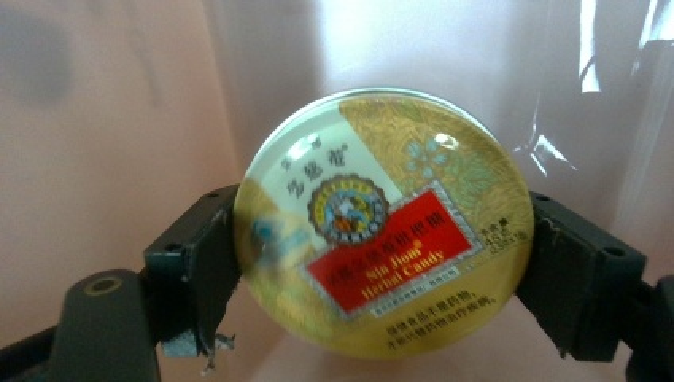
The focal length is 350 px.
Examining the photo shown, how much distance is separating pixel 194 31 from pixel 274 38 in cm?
2.8

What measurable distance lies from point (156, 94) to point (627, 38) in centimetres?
15.6

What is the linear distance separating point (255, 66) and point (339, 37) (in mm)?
31

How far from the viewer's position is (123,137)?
13.8 centimetres

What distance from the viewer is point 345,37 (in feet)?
0.365

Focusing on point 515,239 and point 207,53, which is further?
point 207,53

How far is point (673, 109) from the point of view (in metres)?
0.106

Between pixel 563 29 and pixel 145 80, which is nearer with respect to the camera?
pixel 563 29

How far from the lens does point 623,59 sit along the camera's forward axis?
0.103 metres

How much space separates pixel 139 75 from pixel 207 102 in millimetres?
27

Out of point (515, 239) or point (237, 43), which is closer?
point (515, 239)

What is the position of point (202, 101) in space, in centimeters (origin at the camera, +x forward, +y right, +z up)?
(12.7, -4.9, 3.3)

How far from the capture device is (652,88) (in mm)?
105

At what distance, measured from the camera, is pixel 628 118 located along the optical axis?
10.9cm

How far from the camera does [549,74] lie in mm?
108

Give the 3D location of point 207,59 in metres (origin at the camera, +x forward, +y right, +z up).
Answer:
(0.120, -0.045, 0.046)

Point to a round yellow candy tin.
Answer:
[385,218]

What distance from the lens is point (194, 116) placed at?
131mm
